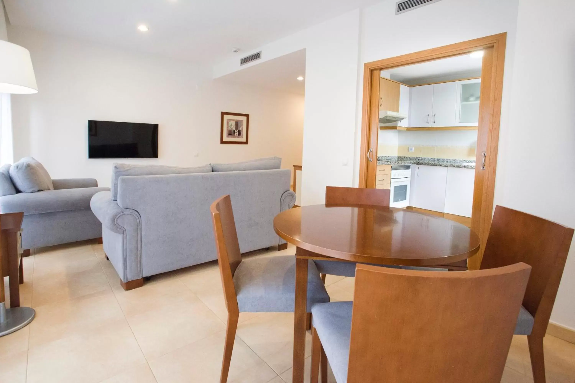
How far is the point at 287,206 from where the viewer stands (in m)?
3.23

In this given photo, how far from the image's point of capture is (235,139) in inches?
257

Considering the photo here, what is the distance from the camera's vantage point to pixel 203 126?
239 inches

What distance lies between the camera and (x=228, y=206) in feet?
5.33

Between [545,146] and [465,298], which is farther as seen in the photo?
[545,146]

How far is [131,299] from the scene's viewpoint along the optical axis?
2270 mm

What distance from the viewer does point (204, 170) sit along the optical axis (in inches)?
108

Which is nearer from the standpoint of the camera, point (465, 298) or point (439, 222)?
point (465, 298)

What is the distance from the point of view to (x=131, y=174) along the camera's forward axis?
2377 millimetres

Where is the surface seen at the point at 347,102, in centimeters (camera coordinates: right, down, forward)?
(68, -101, 356)

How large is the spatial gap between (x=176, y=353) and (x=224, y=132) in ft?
16.9

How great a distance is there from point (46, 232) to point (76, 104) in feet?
8.23

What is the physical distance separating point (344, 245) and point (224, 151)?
220 inches

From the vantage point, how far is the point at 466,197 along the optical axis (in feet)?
14.2

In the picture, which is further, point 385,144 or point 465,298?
point 385,144

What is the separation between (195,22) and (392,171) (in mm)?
3126

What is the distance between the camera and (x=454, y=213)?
4.40 m

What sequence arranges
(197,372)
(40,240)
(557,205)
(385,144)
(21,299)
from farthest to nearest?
1. (385,144)
2. (40,240)
3. (21,299)
4. (557,205)
5. (197,372)

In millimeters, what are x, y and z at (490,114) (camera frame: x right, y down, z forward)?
(1620, -610, 2508)

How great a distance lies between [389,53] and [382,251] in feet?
8.88

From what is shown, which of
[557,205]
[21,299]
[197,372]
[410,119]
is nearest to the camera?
[197,372]

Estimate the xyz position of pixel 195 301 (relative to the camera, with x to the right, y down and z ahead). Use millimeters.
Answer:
(-661, 792, 2270)

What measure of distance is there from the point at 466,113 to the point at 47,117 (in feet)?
19.3
